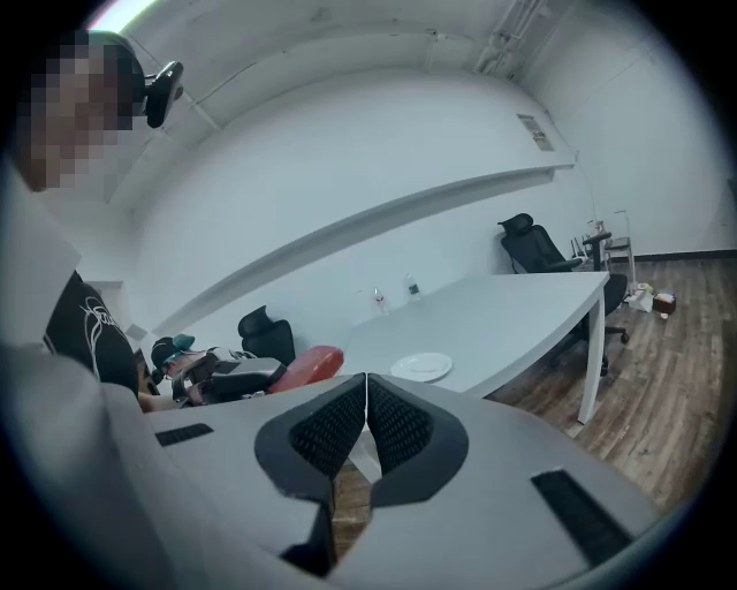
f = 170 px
Q1. How much is the distance from the surface at column 215, row 312 to the surface at column 272, row 348?
A1. 0.71 m

Q2. At what distance from the camera does the surface at column 517, row 255 appear?
A2. 1.03 m

Q3. Not the pixel distance, the real one: how far is the surface at column 517, row 255 from the surface at column 215, row 300?
A3. 2.45 m

Q4. From this vantage point, how far off is the surface at column 238, row 257?
A4. 1.09 m

Q5. Tell me how far into the scene the surface at column 215, row 300 sits, measured from the camera.
A5. 1.23 m

Q6. Find the distance between the surface at column 420, row 290 and the camera.
A6. 1.28 m

